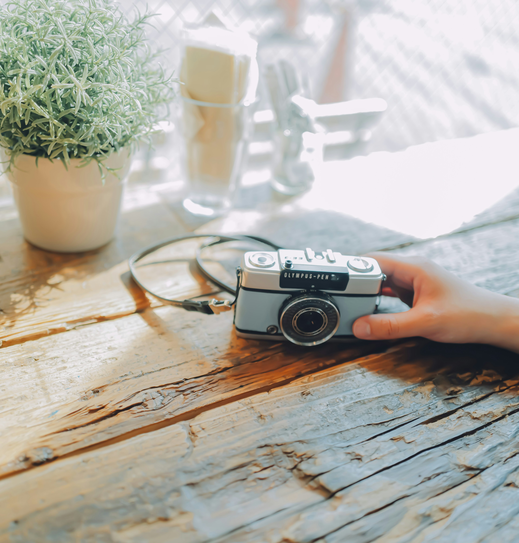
the camera lens at (309, 318) / the olympus pen camera at (305, 295) distance: 2.0 centimeters.
camera-nearest of the camera lens at (309, 318) and the blurred glass tumbler at (215, 112): The camera lens.
the olympus pen camera at (305, 295) range from camera: 44.0 centimeters.
bigger (the blurred glass tumbler at (215, 112) or the camera top plate): The blurred glass tumbler.
the olympus pen camera at (305, 295) estimated length: 10.3 centimeters.
